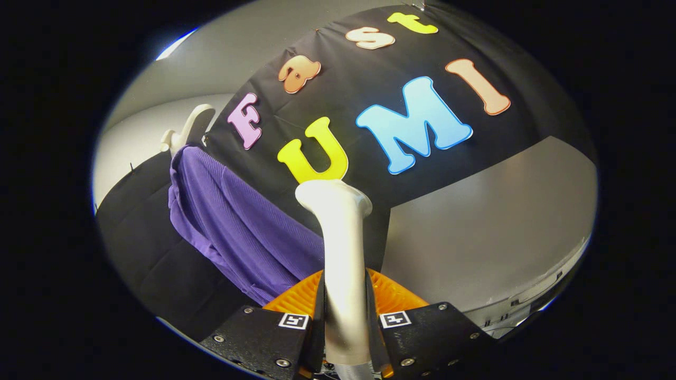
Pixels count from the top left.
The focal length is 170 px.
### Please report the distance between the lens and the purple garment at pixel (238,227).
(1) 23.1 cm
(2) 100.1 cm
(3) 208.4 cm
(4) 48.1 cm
1

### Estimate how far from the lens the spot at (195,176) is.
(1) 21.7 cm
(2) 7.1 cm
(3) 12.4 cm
1

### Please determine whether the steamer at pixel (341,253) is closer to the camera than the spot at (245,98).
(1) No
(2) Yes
2

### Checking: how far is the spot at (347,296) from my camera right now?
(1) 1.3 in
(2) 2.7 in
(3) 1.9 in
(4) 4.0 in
4

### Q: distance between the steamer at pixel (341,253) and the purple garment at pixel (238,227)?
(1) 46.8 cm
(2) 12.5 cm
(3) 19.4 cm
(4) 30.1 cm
3

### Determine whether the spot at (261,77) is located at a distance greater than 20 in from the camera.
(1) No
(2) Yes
2

